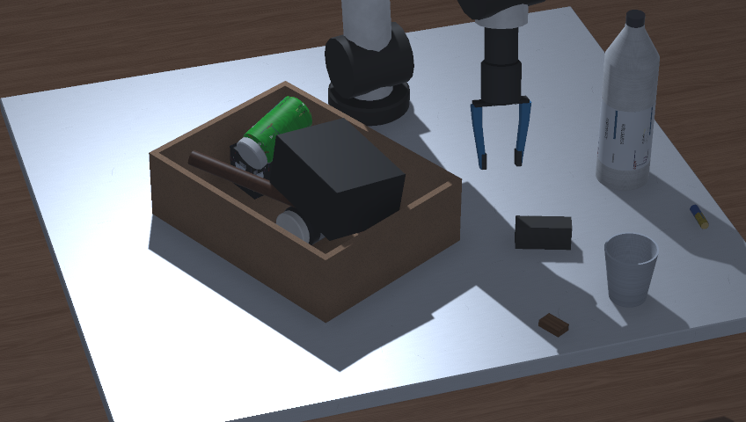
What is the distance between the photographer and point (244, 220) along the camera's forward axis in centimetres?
367.8

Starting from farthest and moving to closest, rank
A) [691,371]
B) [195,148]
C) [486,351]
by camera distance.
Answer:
[691,371] > [195,148] > [486,351]

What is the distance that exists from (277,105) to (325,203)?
280 mm

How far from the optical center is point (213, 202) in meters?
3.72

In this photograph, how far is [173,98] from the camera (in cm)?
413.8

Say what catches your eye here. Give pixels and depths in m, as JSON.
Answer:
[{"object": "bottle", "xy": [627, 107], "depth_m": 3.831}, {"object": "box", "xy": [336, 178], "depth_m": 3.636}]

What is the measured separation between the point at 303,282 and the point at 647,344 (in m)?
0.53

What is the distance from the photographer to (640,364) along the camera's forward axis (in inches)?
188.61

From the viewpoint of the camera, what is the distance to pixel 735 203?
524.2 cm

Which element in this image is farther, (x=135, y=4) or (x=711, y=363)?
(x=135, y=4)

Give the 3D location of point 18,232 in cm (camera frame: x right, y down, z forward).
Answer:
(-76.1, 4.6, 513.4)

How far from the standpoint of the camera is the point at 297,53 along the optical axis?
13.981 ft

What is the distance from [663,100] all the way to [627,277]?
6.556ft

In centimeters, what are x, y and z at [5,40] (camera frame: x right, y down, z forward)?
(-88.7, -41.3, 576.7)

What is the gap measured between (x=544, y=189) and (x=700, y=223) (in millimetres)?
267

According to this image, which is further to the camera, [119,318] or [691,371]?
[691,371]

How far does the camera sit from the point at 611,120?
12.653 ft

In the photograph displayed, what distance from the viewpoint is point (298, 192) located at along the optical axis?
369.5 cm
